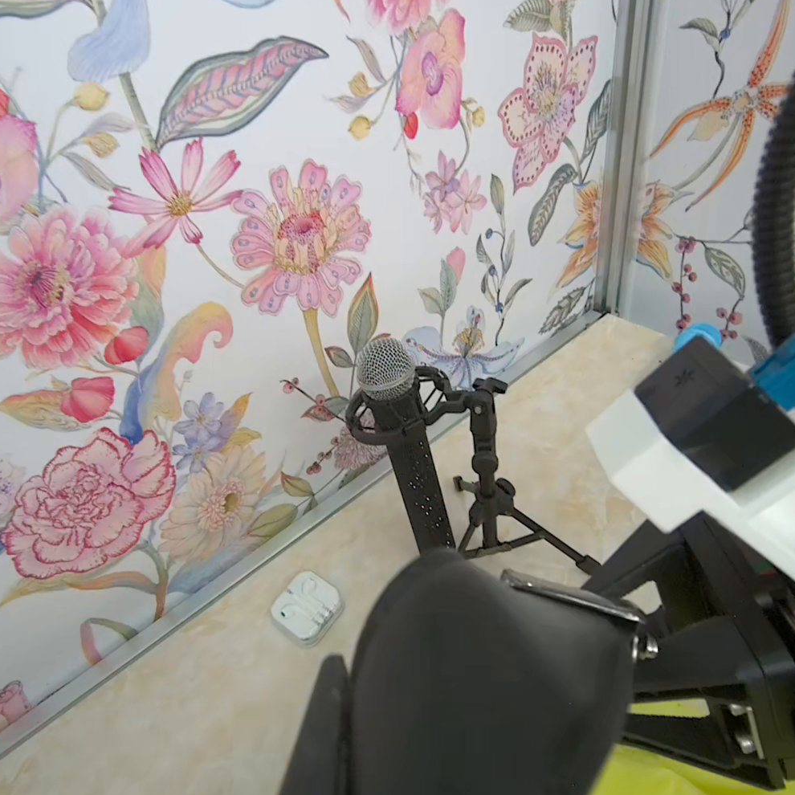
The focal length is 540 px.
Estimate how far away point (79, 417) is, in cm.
45.5
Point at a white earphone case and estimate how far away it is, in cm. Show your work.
Pixel: (307, 608)
Edge pixels: (284, 589), (330, 627)
Size in the image = √((330 - 284)² + (627 - 589)²) = 60 px
Physical size ≈ 6.0 cm
Distance from the camera = focal length · physical size / size in the image = 540 · 6.0 / 60 = 54.0 cm
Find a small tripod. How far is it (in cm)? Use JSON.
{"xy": [485, 442], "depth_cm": 44.1}
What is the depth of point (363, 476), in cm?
68.4
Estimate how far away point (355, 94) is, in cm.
49.1
